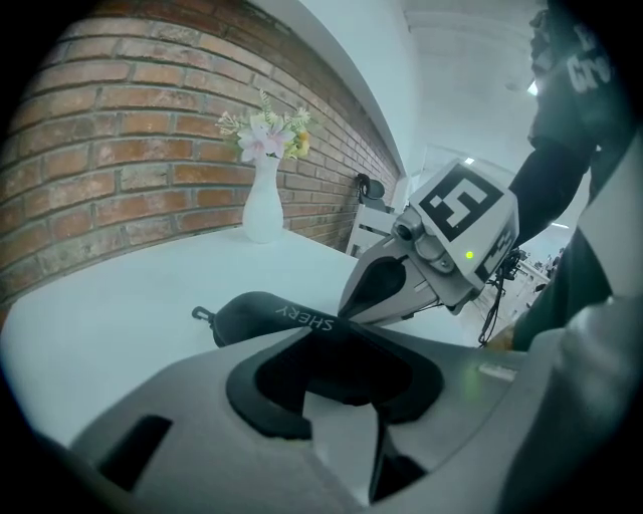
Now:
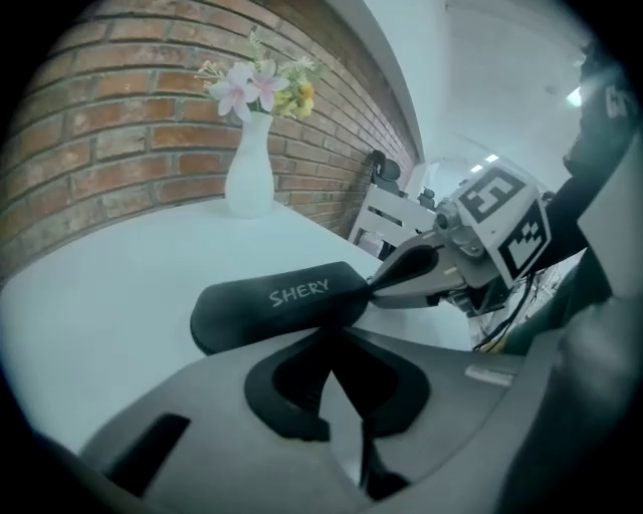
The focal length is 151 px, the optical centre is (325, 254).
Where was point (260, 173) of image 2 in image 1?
[272, 205]
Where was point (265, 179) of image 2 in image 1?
[276, 210]
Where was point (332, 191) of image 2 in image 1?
[325, 214]
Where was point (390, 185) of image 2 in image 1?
[376, 202]
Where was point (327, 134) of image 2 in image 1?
[317, 165]
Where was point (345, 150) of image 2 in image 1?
[333, 177]
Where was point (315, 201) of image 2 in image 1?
[312, 224]
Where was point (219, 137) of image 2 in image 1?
[231, 174]
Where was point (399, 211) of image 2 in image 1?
[387, 225]
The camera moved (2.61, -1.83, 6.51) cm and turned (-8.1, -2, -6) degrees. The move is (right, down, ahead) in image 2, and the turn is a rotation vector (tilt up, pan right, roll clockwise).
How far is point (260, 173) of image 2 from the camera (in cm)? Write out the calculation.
Same point in image 1: (272, 205)
Lens distortion: too large to triangulate
Depth by eye ≈ 25.8 cm
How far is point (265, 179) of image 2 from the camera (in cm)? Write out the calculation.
Same point in image 1: (276, 210)
Lens distortion: too large to triangulate
Depth by eye ≈ 27.2 cm
